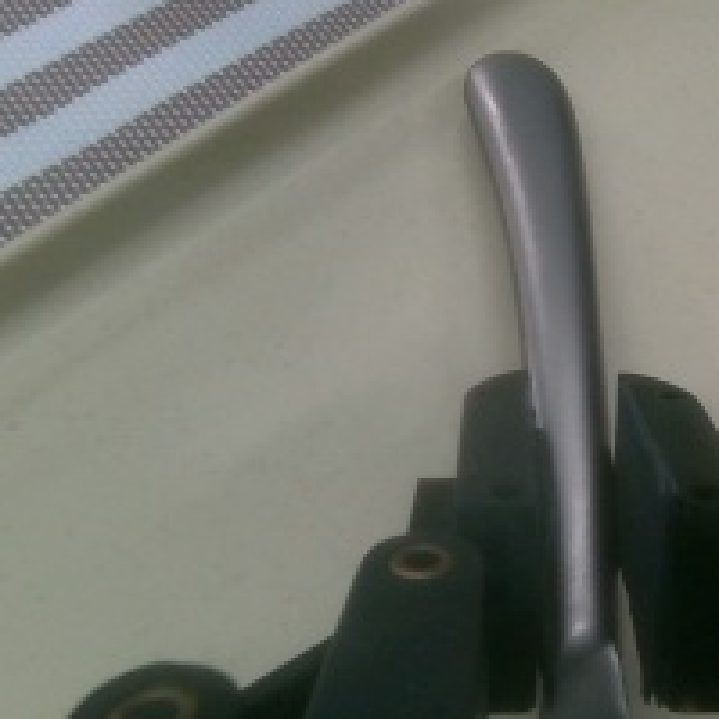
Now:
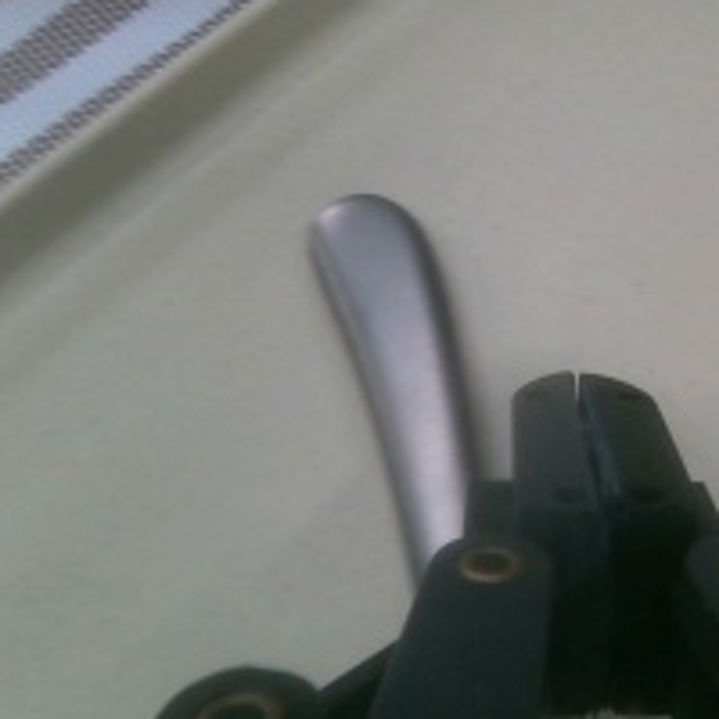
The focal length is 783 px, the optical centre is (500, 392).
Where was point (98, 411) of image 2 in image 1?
[275, 321]
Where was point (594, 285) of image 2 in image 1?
[715, 277]
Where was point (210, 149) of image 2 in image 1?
[388, 101]
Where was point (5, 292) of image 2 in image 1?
[201, 204]
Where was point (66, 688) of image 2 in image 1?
[235, 551]
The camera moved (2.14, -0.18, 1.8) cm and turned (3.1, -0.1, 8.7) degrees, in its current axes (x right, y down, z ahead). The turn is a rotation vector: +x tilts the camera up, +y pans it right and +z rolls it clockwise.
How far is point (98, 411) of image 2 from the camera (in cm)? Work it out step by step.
Same point in image 1: (275, 321)
Lens distortion: small
Corrected for the turn = (275, 321) rotated by (-3.1, 0.1, -8.7) degrees = (272, 398)
Parallax in x = 272 - 98 = 174 px
Pixels from centre = 272 - 500 = -228 px
Depth = (focal length * move right - pixels from centre * move ahead) / parallax = (783 * 2.14 - (-228) * 1.8) / 174 = (1675.62 - (-410.4)) / 174 = 2086.02 / 174 = 12.0 cm
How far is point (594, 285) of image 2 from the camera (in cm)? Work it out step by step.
Same point in image 1: (715, 277)
Lens distortion: small
Corrected for the turn = (715, 277) rotated by (-3.1, 0.1, -8.7) degrees = (698, 289)
Parallax in x = 698 - 594 = 104 px
Pixels from centre = 698 - 500 = 198 px
Depth = (focal length * move right - pixels from centre * move ahead) / parallax = (783 * 2.14 - 198 * 1.8) / 104 = (1675.62 - 356.4) / 104 = 1319.22 / 104 = 12.7 cm
